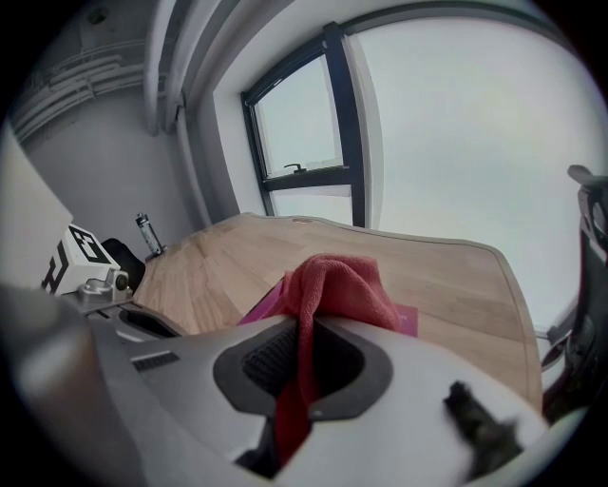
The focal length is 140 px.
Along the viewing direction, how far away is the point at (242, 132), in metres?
approx. 1.019 m
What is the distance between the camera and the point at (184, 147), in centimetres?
approx. 112.3 cm
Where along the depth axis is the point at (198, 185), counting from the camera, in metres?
approx. 1.351 m
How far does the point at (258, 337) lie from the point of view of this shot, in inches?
approx. 2.6 in
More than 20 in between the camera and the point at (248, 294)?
no
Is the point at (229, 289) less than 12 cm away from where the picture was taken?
no
